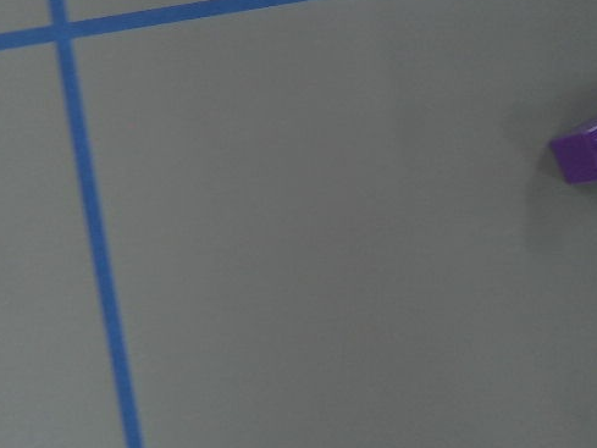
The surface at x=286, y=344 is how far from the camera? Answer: 14.2 in or so.
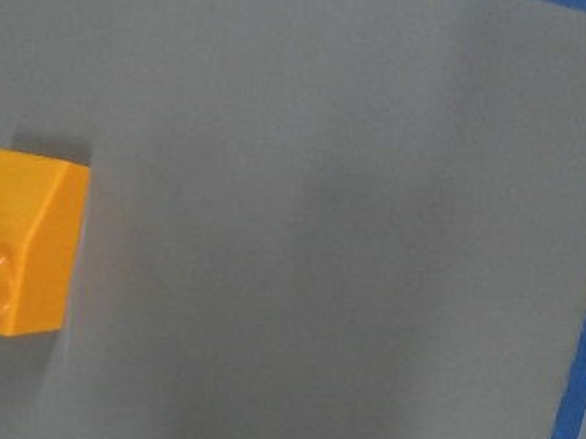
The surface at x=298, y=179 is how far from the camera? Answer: 12.2 in or so.
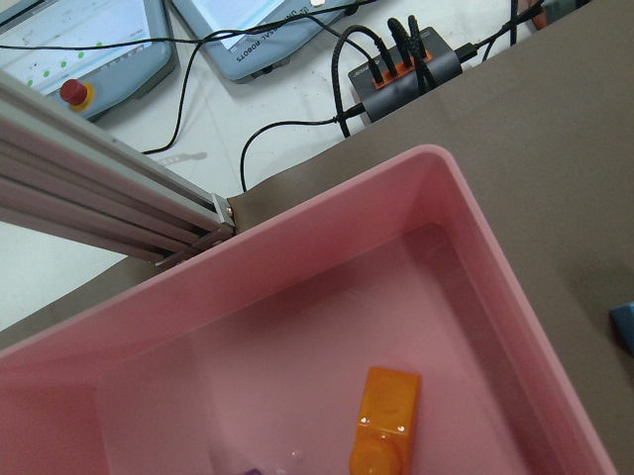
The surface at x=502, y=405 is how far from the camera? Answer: 10.7 in or so.
